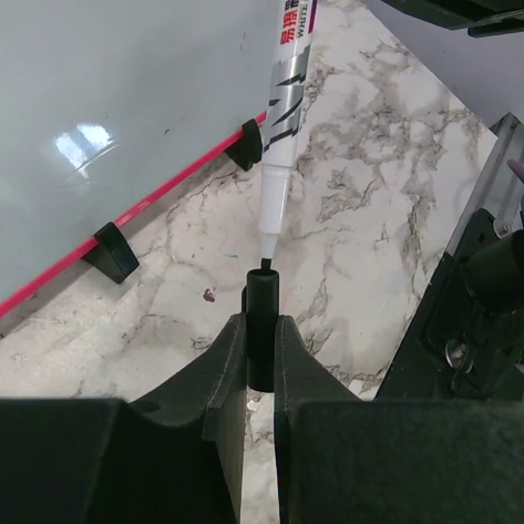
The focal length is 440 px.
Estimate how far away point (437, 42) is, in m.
0.58
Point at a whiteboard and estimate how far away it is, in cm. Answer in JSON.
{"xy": [65, 108], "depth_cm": 20.8}
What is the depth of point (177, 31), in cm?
24.9
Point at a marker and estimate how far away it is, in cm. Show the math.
Location: (283, 105)
Opposite edges: (265, 126), (298, 130)
Size in the image = √((298 − 265)² + (130 − 126)²) = 33 px
True size ≈ 1.0 cm
Depth = focal length × true size ÷ size in the image = 440 × 1.0 ÷ 33 = 13.3 cm
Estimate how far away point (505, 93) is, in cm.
57.9
